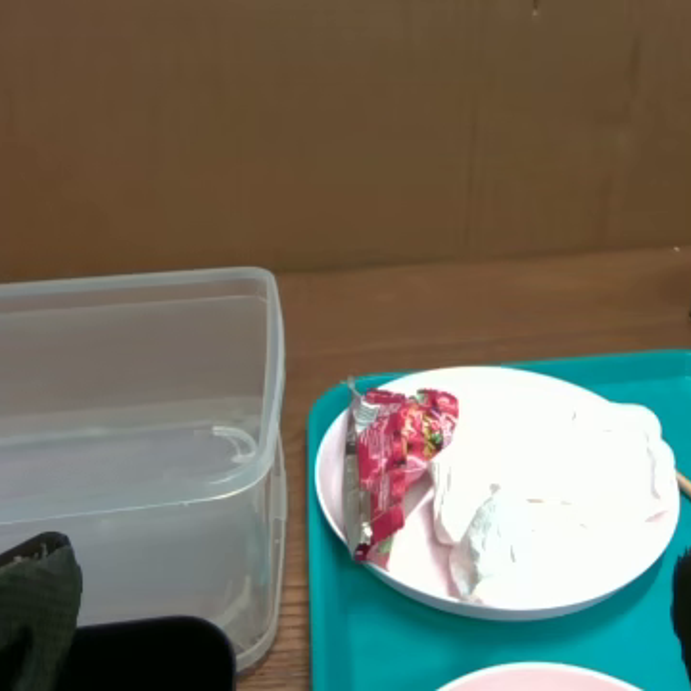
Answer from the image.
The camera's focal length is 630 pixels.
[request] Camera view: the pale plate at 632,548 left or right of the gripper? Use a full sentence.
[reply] With the gripper as reference, the pale plate at 632,548 sits to the right.
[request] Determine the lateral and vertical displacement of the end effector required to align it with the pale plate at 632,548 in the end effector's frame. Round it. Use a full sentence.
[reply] The gripper should go 5 in to the right and 5 in down.
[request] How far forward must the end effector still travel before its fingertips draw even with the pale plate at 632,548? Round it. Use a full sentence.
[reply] Moving straight along its axis, the tool tip reaches the level of the pale plate at 632,548 after 6 in.
